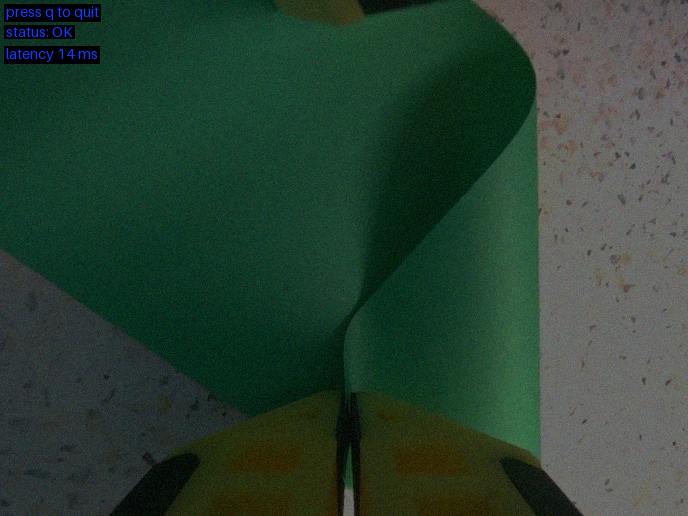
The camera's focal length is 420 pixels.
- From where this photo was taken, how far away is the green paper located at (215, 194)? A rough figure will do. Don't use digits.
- Eight centimetres.
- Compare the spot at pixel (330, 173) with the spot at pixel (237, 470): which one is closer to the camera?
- The spot at pixel (237, 470).
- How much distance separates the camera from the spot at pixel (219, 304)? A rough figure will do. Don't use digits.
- Nine centimetres.
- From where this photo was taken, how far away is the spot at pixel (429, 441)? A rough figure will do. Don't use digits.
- Seven centimetres.
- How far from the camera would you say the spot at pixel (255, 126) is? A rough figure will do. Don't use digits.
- Eight centimetres.
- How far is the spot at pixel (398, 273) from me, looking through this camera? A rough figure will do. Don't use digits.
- Nine centimetres.
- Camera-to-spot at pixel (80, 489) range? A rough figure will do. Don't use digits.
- Eight centimetres.
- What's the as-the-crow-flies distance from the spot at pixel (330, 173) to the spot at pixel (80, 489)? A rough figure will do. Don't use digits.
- Eight centimetres.
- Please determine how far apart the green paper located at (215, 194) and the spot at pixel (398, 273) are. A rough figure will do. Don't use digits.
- Four centimetres.
